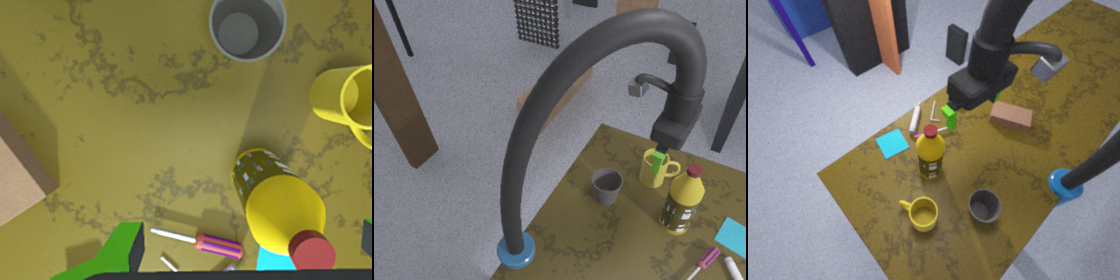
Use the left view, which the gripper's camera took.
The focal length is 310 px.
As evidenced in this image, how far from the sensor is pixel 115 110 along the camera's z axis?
0.41 meters

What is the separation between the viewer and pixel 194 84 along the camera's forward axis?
1.319 ft

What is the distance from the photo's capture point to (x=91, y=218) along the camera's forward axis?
0.44 m

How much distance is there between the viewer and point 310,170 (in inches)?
16.39

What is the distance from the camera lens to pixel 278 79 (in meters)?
0.40

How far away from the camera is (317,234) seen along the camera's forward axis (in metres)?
0.21
